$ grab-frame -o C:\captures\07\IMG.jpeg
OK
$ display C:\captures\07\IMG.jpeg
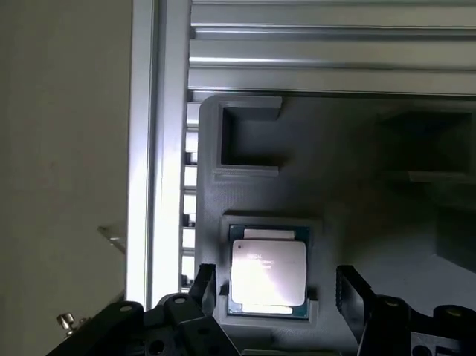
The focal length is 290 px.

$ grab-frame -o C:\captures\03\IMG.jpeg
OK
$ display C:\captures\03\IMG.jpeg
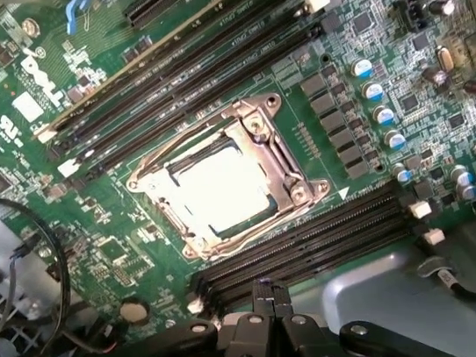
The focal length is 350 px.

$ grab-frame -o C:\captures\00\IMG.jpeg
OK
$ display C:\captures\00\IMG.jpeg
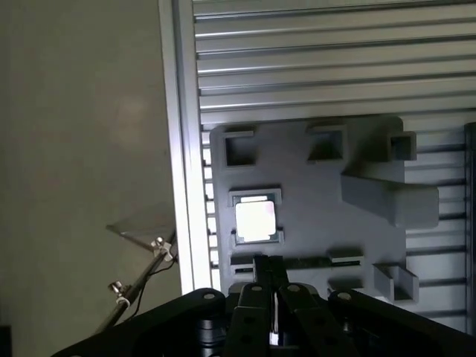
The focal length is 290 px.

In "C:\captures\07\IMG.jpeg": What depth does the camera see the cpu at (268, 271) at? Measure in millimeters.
The camera is 161mm from the cpu at (268, 271).
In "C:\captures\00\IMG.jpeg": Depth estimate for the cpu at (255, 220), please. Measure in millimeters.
That's 312mm.
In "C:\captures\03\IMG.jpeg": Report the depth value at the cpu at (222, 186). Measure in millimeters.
It's 191mm away.
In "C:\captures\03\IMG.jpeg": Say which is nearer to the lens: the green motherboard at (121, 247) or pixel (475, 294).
The nearer one is pixel (475, 294).
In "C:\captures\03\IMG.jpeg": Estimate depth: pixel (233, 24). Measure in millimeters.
Close to 162mm.
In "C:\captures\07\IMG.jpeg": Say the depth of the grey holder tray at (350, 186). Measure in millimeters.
That's 171mm.
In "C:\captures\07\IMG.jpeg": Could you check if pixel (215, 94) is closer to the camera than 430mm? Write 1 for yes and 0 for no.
1
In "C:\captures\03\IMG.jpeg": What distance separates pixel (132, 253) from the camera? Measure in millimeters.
It's roughly 227mm from the lens.
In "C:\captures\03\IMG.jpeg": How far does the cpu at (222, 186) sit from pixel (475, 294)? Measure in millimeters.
I'd say 136mm.
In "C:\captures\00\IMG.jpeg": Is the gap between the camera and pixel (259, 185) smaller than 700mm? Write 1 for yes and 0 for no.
1
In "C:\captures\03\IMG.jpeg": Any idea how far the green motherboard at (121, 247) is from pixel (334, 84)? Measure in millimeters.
They're about 164mm apart.
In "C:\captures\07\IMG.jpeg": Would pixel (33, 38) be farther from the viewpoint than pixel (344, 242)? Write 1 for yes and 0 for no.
1
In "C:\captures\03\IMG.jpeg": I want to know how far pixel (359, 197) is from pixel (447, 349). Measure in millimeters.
roughly 84mm
